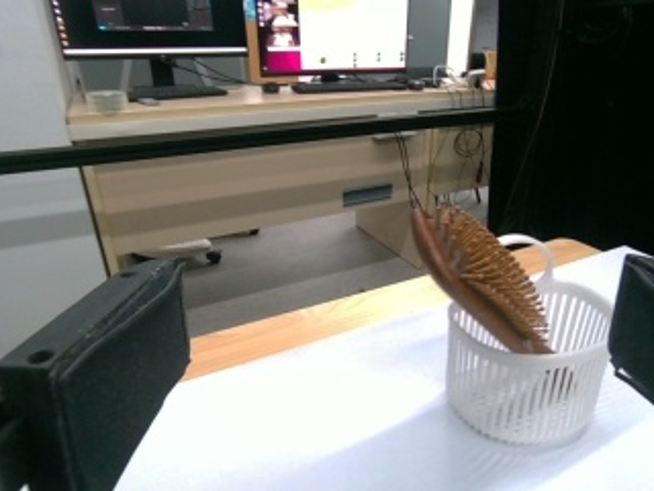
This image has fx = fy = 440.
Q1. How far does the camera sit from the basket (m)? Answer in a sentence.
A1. The scene depth at the basket is 0.310 metres.

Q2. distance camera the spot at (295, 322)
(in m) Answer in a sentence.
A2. The z-distance from the camera to the spot at (295, 322) is 0.538 metres.

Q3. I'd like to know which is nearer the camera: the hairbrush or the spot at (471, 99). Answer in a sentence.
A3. Of the hairbrush and the spot at (471, 99), nearest the camera position is the hairbrush.

